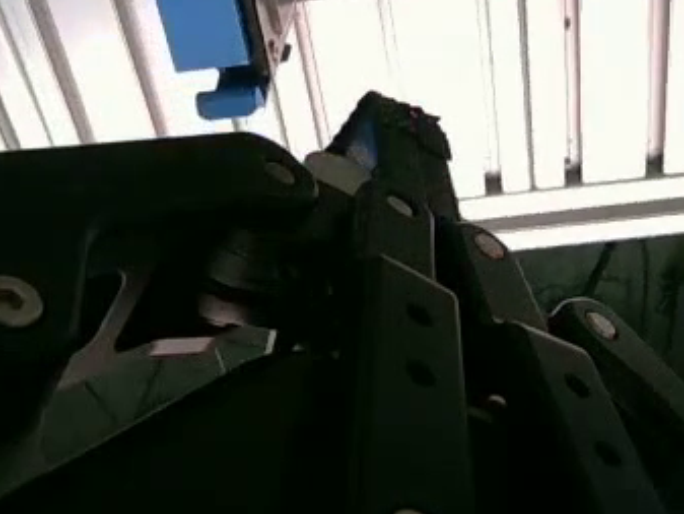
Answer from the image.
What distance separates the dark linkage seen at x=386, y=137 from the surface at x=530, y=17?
approx. 238mm

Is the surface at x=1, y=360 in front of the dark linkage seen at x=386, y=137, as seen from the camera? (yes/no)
yes

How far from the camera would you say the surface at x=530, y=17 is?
approx. 357mm

